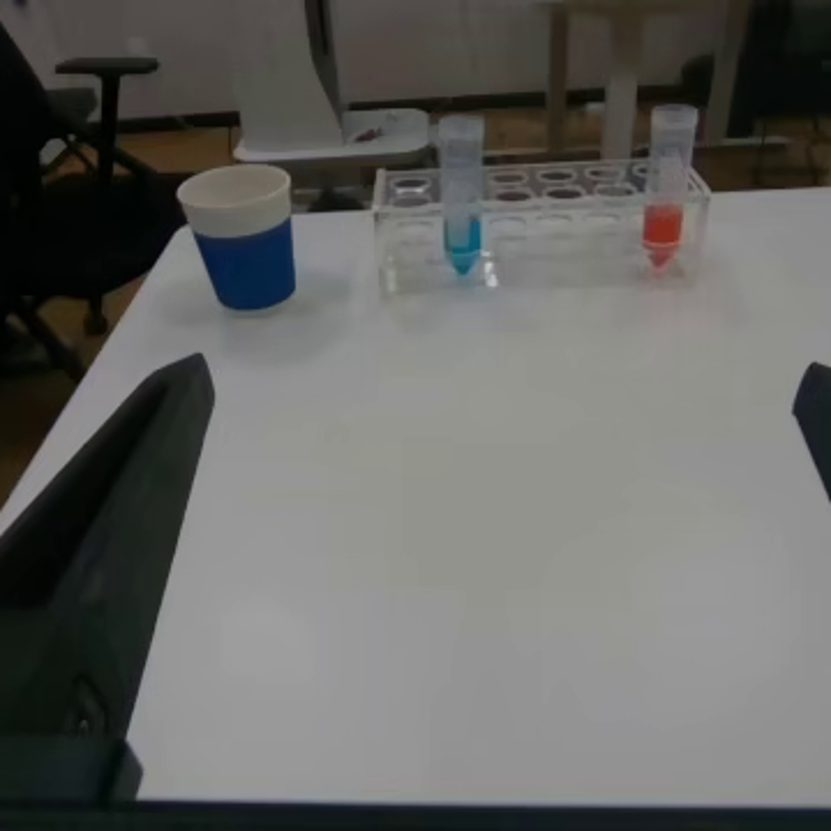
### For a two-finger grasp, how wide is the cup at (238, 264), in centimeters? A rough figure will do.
6 cm.

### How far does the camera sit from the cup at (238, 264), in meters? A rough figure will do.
0.52 m.

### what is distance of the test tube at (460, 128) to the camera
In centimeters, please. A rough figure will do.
51 cm.

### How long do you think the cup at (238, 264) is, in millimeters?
105 mm.

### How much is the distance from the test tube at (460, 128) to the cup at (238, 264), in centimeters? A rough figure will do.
18 cm.

